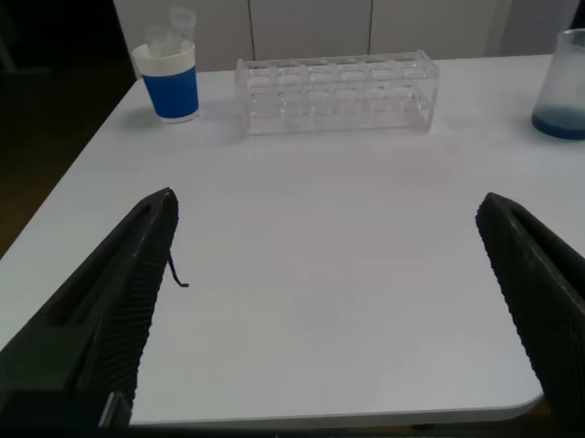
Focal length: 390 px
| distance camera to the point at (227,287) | 31.6 cm |
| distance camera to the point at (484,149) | 45.4 cm |
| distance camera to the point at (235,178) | 43.0 cm |
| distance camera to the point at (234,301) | 30.5 cm |
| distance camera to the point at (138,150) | 48.7 cm |
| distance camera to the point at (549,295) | 8.4 cm |
